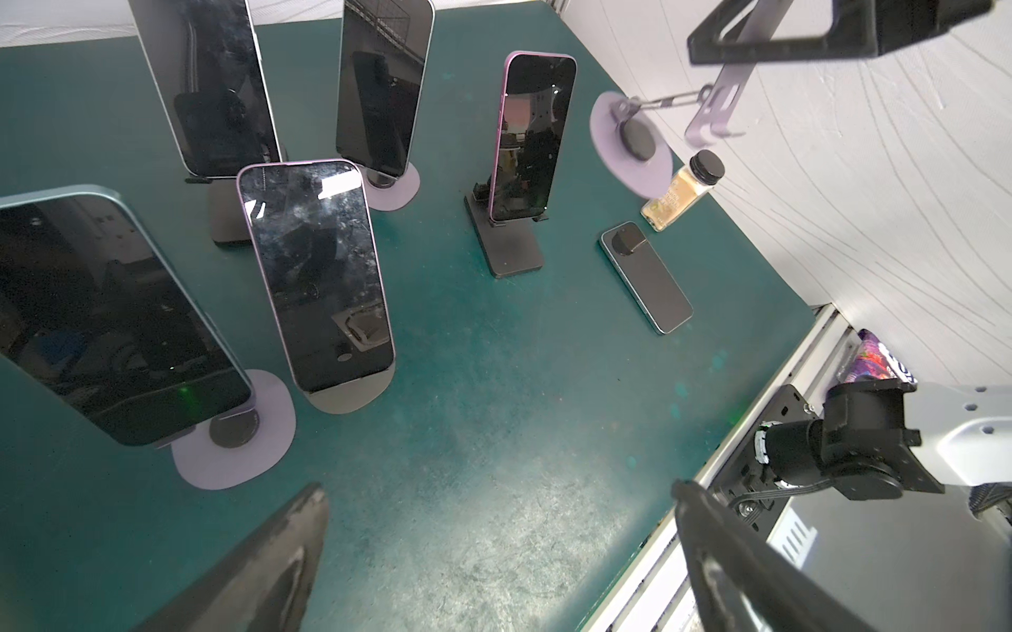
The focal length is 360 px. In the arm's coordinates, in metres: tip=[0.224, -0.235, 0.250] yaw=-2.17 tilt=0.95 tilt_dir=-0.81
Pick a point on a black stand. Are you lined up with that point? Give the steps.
Black stand: at (507, 240)
Going straight down, the gripper lands at: (414, 496)
Offset right in the image ≈ 0.086 m
Offset up in the image ≈ 0.257 m
Image right, in the arm's axes = (cos(yaw), sin(yaw)) = (cos(-2.17), sin(-2.17)) = (-0.564, -0.826)
Image up, in the arm's axes = (-sin(yaw), cos(yaw)) = (0.826, -0.564)
Move = offset right · image right + offset up · image up = 0.086 · (-0.564, -0.826) + 0.257 · (0.826, -0.564) = (0.164, -0.216) m
New position = tip + move = (0.224, -0.235) + (0.164, -0.216) = (0.388, -0.451) m
Length of the move = √(0.164² + (-0.216)²) = 0.271 m
Lined up (within 0.02 m)? 0.271 ≥ 0.02, so no
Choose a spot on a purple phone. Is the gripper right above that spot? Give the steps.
Purple phone: at (539, 75)
Going straight down, the gripper lands at: (414, 496)
Offset right in the image ≈ 0.062 m
Offset up in the image ≈ 0.303 m
Image right, in the arm's axes = (cos(yaw), sin(yaw)) = (cos(-2.17), sin(-2.17)) = (-0.564, -0.826)
Image up, in the arm's axes = (-sin(yaw), cos(yaw)) = (0.826, -0.564)
Move = offset right · image right + offset up · image up = 0.062 · (-0.564, -0.826) + 0.303 · (0.826, -0.564) = (0.215, -0.222) m
New position = tip + move = (0.224, -0.235) + (0.215, -0.222) = (0.439, -0.457) m
Length of the move = √(0.215² + (-0.222)²) = 0.309 m
Lined up (within 0.02 m)? 0.309 ≥ 0.02, so no
